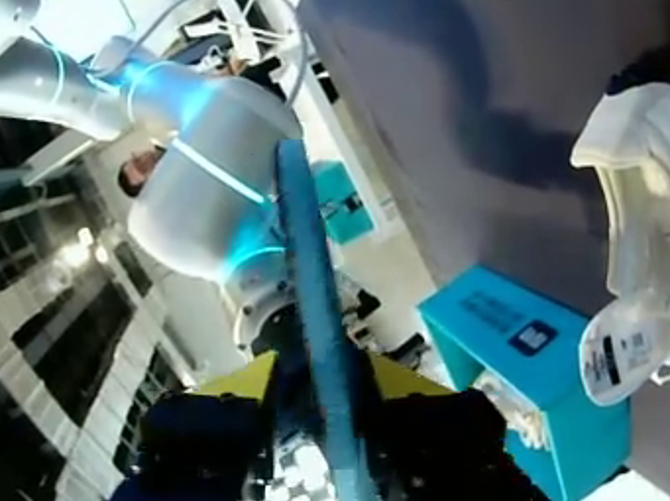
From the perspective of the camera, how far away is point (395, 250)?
4890mm

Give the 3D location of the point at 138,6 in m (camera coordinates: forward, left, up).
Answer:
(3.456, 2.078, 2.500)

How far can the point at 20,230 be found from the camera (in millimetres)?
4796

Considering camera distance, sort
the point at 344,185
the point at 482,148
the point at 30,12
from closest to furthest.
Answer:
the point at 30,12 < the point at 482,148 < the point at 344,185

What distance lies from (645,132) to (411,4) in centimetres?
37.9

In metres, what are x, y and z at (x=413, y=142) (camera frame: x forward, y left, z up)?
(0.708, -0.140, 0.188)

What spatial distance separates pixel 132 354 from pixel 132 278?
4.950ft

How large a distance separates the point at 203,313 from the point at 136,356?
1654mm

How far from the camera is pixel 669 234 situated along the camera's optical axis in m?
0.213

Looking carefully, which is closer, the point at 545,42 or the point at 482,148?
the point at 545,42

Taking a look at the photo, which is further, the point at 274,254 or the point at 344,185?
the point at 344,185

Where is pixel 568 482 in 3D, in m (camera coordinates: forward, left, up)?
(0.455, -0.328, -0.341)

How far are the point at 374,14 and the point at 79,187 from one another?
25.199 ft

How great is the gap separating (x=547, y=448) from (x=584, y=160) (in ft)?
1.918

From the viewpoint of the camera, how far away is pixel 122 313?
6.885 m

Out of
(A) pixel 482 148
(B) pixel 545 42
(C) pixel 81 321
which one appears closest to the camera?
(B) pixel 545 42

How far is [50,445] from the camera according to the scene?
3627 millimetres

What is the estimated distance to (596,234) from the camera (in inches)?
15.12

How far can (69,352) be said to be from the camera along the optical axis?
4886mm

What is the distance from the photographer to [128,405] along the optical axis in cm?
573.9

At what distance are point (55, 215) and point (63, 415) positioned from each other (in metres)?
3.420

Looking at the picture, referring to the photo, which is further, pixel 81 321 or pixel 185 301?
pixel 185 301

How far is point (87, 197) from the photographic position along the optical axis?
21.967 feet
